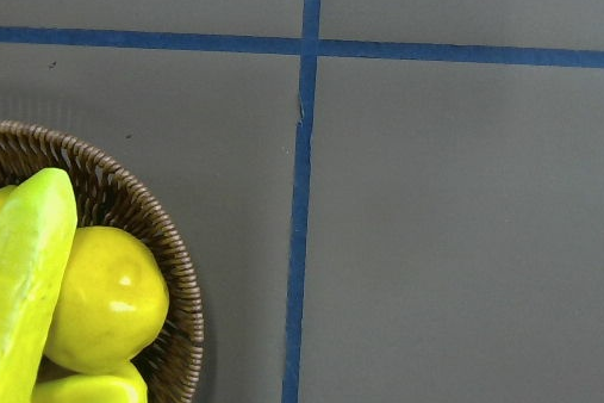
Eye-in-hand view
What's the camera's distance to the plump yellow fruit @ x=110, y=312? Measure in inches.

Depth: 10.7 in.

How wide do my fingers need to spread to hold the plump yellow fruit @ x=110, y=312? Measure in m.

It measures about 0.054 m.

